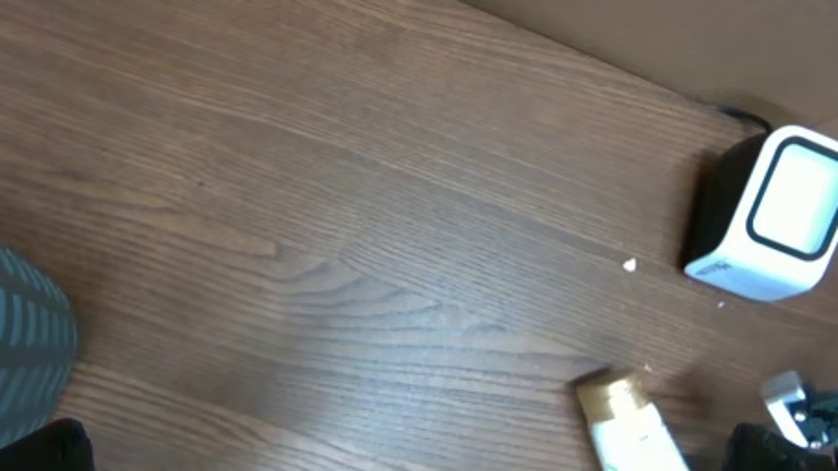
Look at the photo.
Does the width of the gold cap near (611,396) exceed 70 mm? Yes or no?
No.
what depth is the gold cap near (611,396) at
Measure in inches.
17.5 in.
